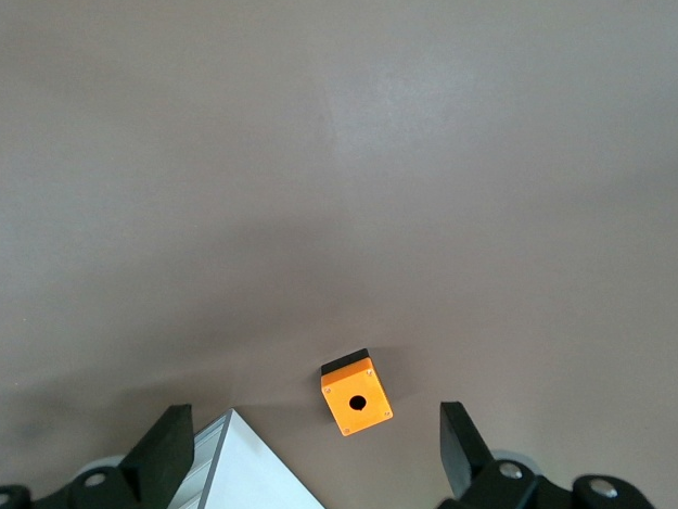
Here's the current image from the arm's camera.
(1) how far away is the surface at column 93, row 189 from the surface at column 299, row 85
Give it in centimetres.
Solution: 29.0 centimetres
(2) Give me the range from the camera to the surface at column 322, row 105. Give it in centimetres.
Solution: 52.1 centimetres
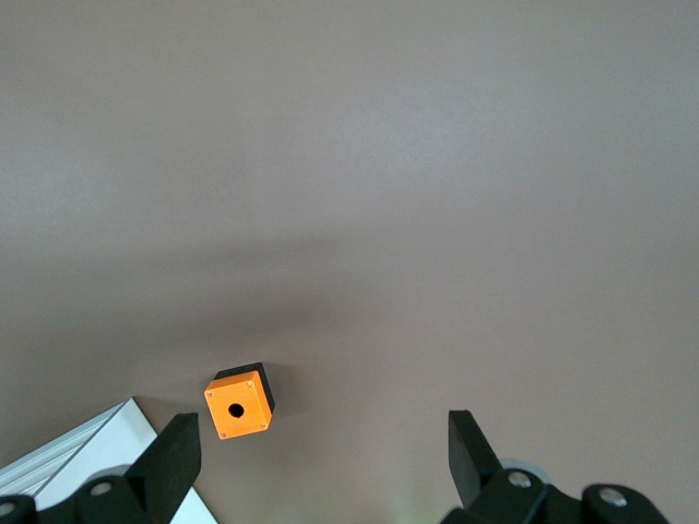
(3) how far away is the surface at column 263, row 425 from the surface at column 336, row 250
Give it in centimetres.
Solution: 26.5 centimetres
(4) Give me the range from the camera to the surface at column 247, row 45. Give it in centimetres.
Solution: 55.3 centimetres
